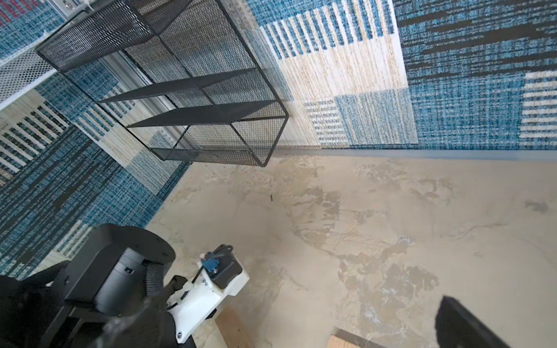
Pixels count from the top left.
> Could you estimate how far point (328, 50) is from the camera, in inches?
around 17.0 inches
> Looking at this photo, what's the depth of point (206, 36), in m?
around 0.524 meters
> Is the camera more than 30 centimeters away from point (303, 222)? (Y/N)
Y
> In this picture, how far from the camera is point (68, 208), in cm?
around 66.3 centimeters
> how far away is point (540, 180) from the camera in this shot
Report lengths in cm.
around 34.1 centimeters
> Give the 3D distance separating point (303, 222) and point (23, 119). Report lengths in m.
around 0.581 meters
